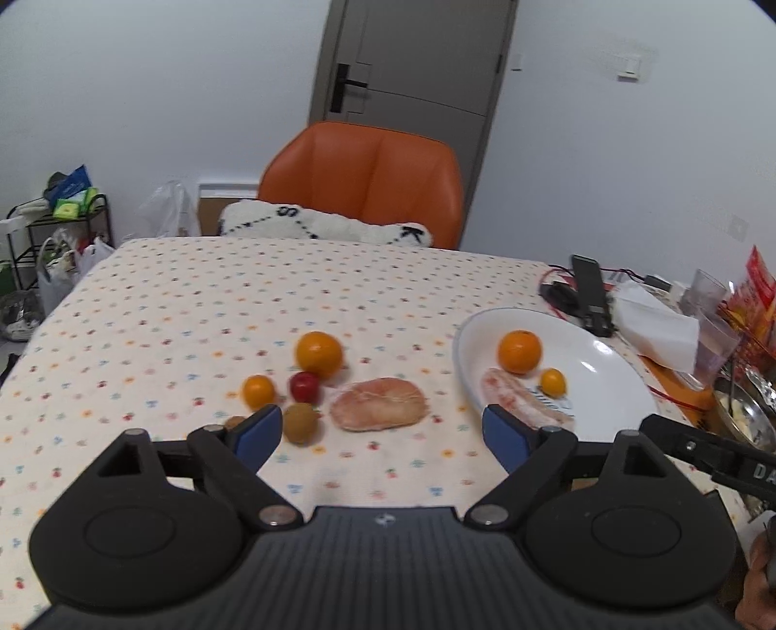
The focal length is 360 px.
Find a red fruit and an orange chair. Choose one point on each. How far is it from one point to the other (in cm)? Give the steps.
Red fruit: at (304, 386), depth ≈ 24.4 cm
Orange chair: at (369, 184), depth ≈ 81.0 cm
Difference across the image ≈ 37.3 cm
Depth difference = 81.0 − 24.4 = 56.6 cm
Distance = √(difference across the image² + depth difference²) = √(37.3² + 56.6²) = 67.8 cm
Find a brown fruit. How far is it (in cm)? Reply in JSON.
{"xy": [302, 423], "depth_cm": 21.7}
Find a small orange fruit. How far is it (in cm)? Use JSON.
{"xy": [258, 390], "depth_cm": 23.0}
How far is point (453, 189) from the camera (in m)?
0.722
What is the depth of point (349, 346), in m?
0.318
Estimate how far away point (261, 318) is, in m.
0.330
